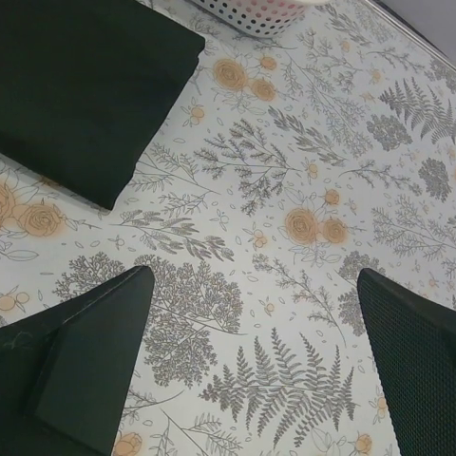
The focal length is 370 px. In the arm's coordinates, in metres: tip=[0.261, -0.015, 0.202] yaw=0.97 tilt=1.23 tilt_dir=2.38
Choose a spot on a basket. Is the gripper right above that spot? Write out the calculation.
Basket: pixel (257, 18)
Spot straight below the gripper: (159, 315)
Gap right in the picture ≈ 0.066 m
Gap up in the picture ≈ 0.307 m
Picture right, in the arm's axes = (cos(yaw), sin(yaw)) = (cos(0.97), sin(0.97)) = (0.565, 0.825)
Picture up, in the arm's axes = (-sin(yaw), cos(yaw)) = (-0.825, 0.565)
Move = gap right * picture right + gap up * picture up = 0.066 * (0.565, 0.825) + 0.307 * (-0.825, 0.565) = (-0.216, 0.228) m
Goal = tip + move = (0.261, -0.015) + (-0.216, 0.228) = (0.045, 0.213) m
Length of the move = sqrt((-0.216)^2 + 0.228^2) = 0.314 m
Lined up (within 0.02 m)? 0.314 >= 0.02, so no
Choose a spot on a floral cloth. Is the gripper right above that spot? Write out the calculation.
Floral cloth: pixel (321, 152)
Spot straight below the gripper: (159, 315)
Gap right in the picture ≈ 0.166 m
Gap up in the picture ≈ 0.190 m
Picture right, in the arm's axes = (cos(yaw), sin(yaw)) = (cos(0.97), sin(0.97)) = (0.565, 0.825)
Picture up, in the arm's axes = (-sin(yaw), cos(yaw)) = (-0.825, 0.565)
Move = gap right * picture right + gap up * picture up = 0.166 * (0.565, 0.825) + 0.190 * (-0.825, 0.565) = (-0.063, 0.244) m
Goal = tip + move = (0.261, -0.015) + (-0.063, 0.244) = (0.198, 0.229) m
Length of the move = sqrt((-0.063)^2 + 0.244^2) = 0.252 m
Lined up (within 0.02 m)? 0.252 >= 0.02, so no
